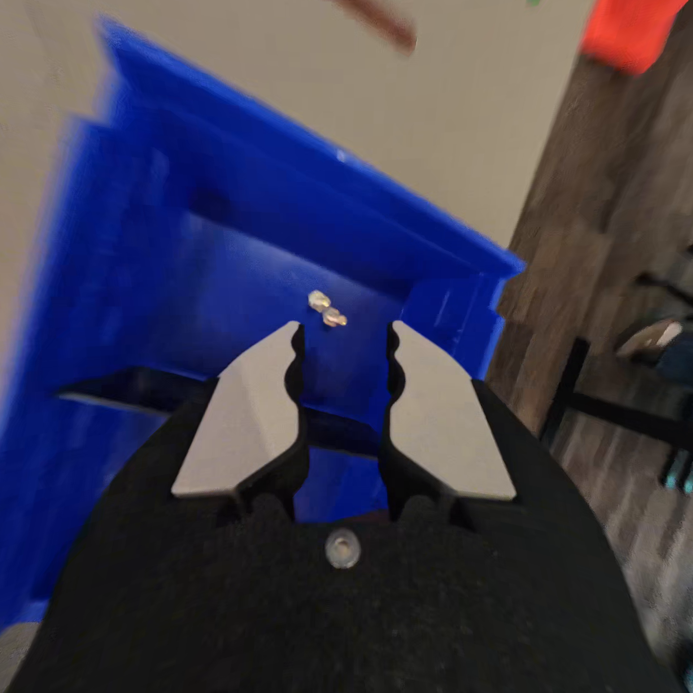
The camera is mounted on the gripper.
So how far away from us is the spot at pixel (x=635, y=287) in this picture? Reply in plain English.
Estimated at 140 cm.

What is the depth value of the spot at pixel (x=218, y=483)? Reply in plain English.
It's about 6 cm away.

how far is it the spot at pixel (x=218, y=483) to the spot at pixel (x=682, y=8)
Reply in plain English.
Close to 239 cm.

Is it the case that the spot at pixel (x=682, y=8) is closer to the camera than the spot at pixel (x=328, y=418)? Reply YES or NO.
NO

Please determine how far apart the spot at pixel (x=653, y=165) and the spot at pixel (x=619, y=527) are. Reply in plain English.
Straight line: 186 cm.

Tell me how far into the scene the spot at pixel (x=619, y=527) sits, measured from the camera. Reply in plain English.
162 cm, roughly.

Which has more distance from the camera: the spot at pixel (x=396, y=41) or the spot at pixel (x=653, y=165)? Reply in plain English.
The spot at pixel (x=653, y=165) is further away.

